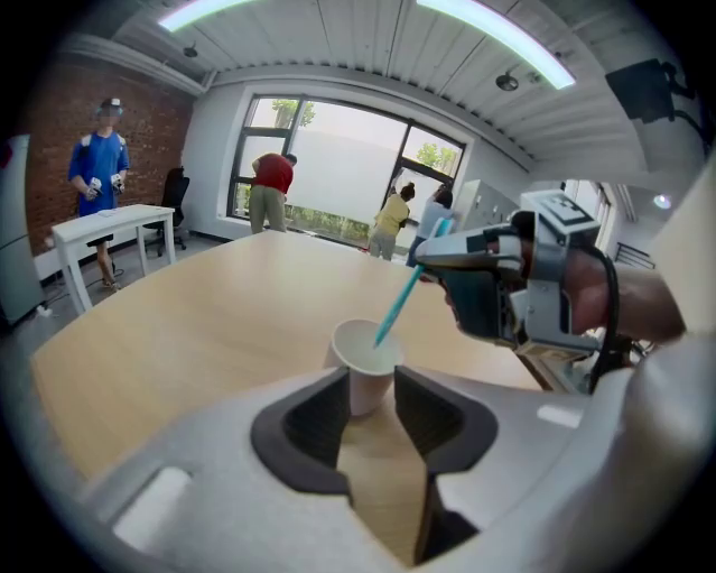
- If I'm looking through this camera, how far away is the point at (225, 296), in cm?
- 28.8cm.
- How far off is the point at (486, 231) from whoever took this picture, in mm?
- 128mm.
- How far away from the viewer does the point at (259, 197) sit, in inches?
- 63.5in.
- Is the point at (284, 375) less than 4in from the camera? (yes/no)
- No.
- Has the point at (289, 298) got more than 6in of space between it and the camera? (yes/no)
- Yes.
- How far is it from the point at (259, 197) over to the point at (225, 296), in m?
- 1.863m.
